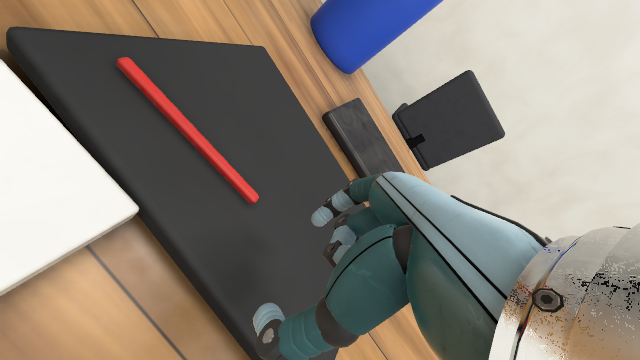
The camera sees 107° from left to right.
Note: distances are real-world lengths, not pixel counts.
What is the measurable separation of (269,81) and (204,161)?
0.517ft

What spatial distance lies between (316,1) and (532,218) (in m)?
2.89

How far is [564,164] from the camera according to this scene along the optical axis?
2.13 m

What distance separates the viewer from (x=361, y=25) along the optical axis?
48.6 cm

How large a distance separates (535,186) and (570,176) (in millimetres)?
250

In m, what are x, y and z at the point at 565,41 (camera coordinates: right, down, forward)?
(1.853, -1.045, 1.821)

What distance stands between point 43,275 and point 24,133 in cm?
7.5

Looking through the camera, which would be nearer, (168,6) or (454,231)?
(454,231)

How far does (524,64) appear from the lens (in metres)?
1.97

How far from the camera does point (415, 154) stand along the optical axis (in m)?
1.76

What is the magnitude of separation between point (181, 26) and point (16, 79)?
0.559ft

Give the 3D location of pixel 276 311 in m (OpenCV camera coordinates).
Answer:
(-0.020, 0.061, 0.111)

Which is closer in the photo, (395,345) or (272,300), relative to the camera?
(272,300)

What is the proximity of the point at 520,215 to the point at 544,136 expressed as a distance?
81.6 cm

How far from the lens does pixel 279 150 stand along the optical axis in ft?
0.87

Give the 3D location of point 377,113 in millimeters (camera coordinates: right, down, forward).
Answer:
(157, -181, 658)

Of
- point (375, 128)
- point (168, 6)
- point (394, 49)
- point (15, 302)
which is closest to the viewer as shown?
point (15, 302)

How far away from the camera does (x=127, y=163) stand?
6.00 inches

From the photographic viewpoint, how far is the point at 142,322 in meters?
0.14

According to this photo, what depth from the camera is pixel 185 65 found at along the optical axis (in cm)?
21.6

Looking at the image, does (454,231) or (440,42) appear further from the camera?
(440,42)

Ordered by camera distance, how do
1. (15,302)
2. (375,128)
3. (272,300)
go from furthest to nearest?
(375,128) > (272,300) > (15,302)

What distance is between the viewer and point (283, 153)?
26.7 cm
